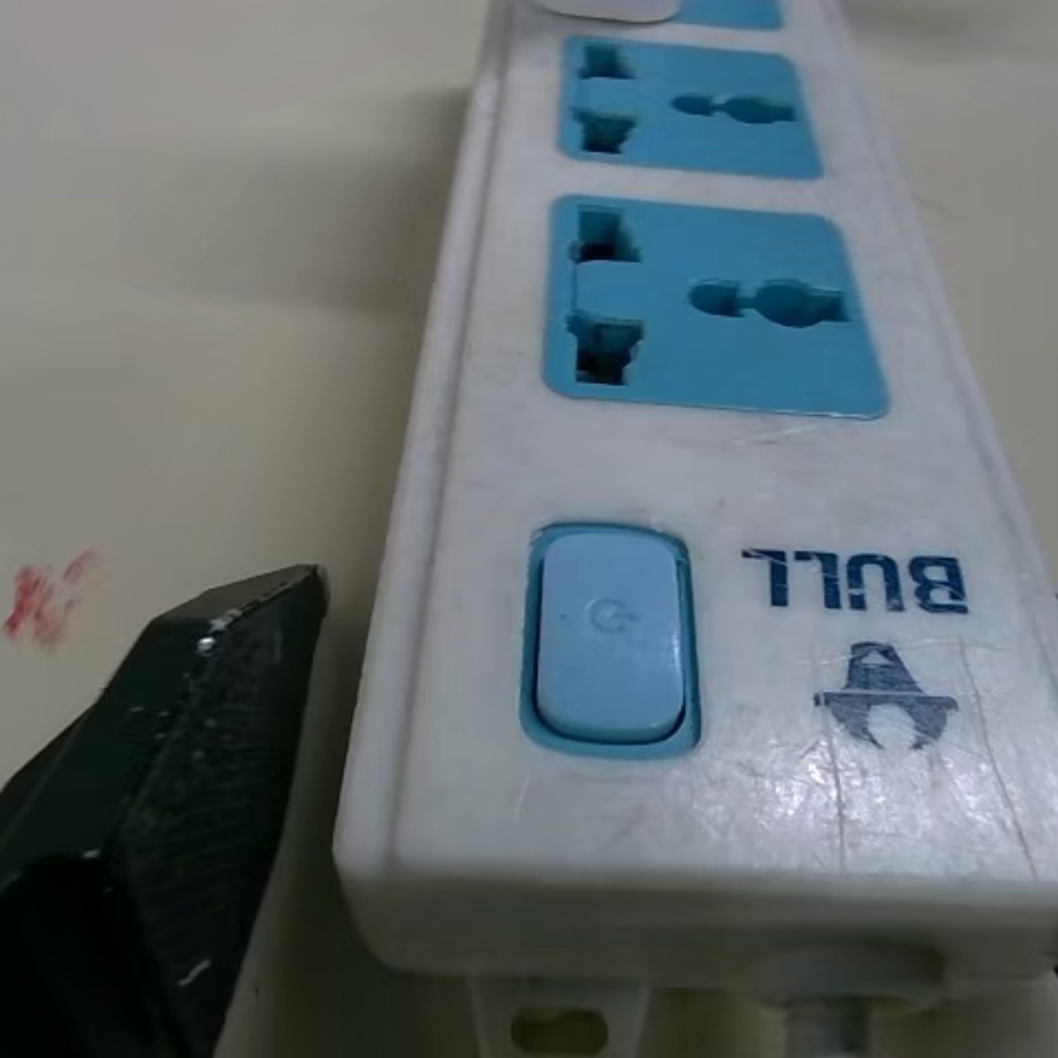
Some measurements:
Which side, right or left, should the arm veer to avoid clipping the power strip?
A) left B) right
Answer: A
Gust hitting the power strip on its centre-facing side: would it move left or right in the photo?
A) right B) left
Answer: A
